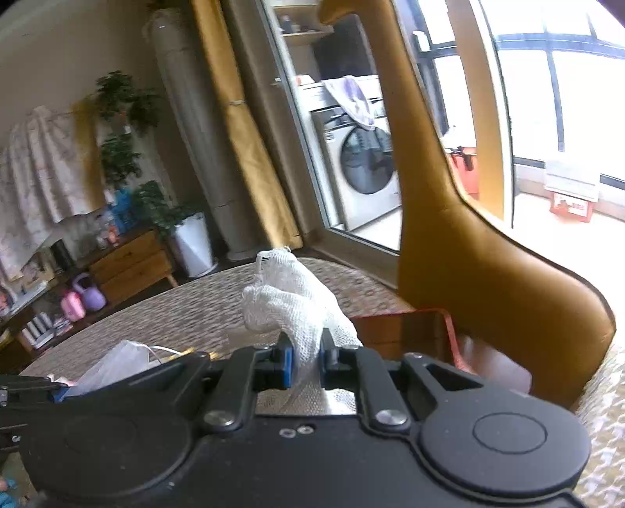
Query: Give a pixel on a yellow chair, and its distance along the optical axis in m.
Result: x=469, y=250, 0.569 m
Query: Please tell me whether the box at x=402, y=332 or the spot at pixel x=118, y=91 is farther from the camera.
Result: the spot at pixel x=118, y=91
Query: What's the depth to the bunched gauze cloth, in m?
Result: 0.136 m
